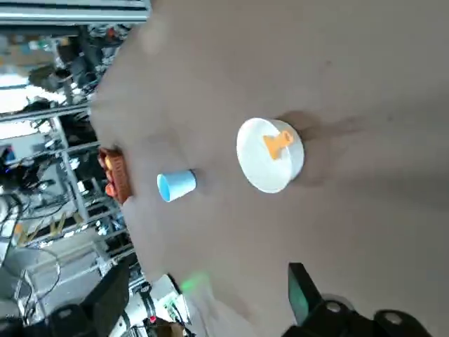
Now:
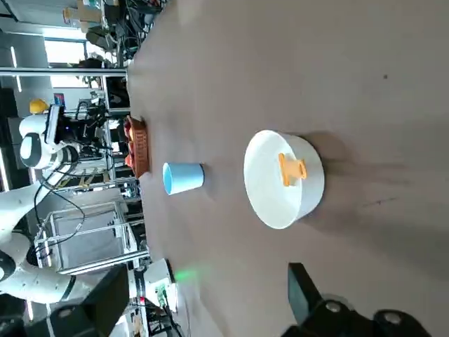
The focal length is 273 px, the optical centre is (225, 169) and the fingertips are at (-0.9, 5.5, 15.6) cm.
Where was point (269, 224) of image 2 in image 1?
[268, 190]
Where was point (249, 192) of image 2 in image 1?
[245, 171]
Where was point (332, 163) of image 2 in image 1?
[305, 132]
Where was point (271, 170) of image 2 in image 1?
[259, 151]
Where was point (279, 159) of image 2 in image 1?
[264, 140]
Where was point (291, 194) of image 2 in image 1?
[280, 165]
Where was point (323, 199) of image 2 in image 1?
[306, 161]
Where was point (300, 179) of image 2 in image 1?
[287, 146]
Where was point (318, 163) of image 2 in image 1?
[296, 134]
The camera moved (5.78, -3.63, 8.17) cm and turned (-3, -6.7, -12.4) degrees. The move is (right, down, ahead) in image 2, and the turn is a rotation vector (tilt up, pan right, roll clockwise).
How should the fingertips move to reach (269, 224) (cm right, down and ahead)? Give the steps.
Same point in image 1: (268, 190)
Lens distortion: small
With the camera's turn undone = (268, 190) rotated by (3, 6.7, 12.4) degrees = (297, 189)
Shift in y = 189 - 224 = -35 px
Pixels from centre = 189 - 169 = 20 px
Depth = (focal length * move down - pixels from centre * move ahead) / shift = (273 * (-3.63) - 20 * 8.17) / (-35) = (-990.99 - 163.4) / (-35) = -1154.39 / (-35) = 33.0 cm
Right of the camera = (x - centre x) * depth / focal length = (269 - 225) * 33.0 / 273 = 5.3 cm
Down from the camera = (y - centre y) * depth / focal length = (224 - 169) * 33.0 / 273 = 6.6 cm
Offset = (right, down, depth) - fingertips = (5.3, 6.6, 33.0) - (-0.9, 5.5, 15.6) = (6.2, 1.1, 17.4) cm
Between the fingers? no
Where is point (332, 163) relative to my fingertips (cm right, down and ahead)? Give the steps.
Same point in image 1: (305, 132)
Lens distortion: small
With the camera's turn undone = (305, 132) rotated by (3, 6.7, 12.4) degrees = (350, 138)
Shift in y = 138 - 163 = -25 px
Pixels from centre = 138 - 169 = -31 px
Depth = (focal length * move down - pixels from centre * move ahead) / shift = (273 * (-3.63) - (-31) * 8.17) / (-25) = (-990.99 - (-253.27)) / (-25) = -737.72 / (-25) = 29.5 cm
Right of the camera = (x - centre x) * depth / focal length = (332 - 225) * 29.5 / 273 = 11.6 cm
Down from the camera = (y - centre y) * depth / focal length = (163 - 169) * 29.5 / 273 = -0.6 cm
Offset = (right, down, depth) - fingertips = (11.6, -0.6, 29.5) - (-0.9, 5.5, 15.6) = (12.5, -6.1, 13.9) cm
Between the fingers? no
